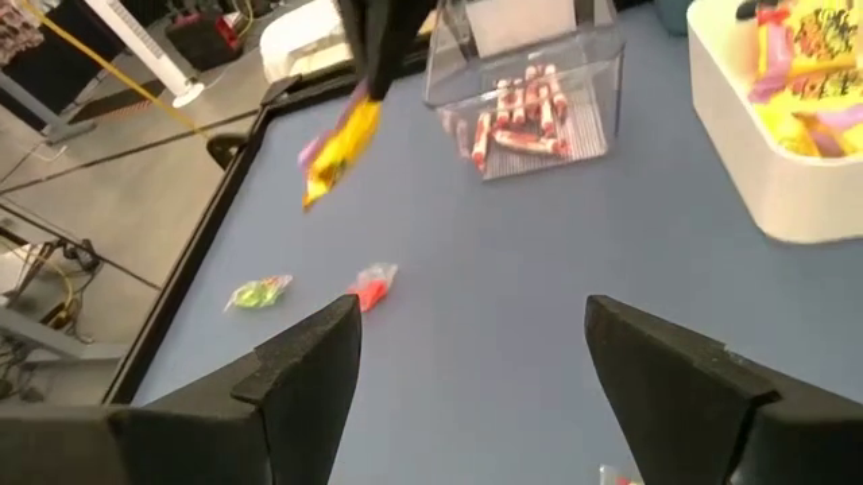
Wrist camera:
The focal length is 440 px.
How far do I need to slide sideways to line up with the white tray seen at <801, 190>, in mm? right 192mm
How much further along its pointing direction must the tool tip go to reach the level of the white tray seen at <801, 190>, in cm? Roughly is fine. 14cm
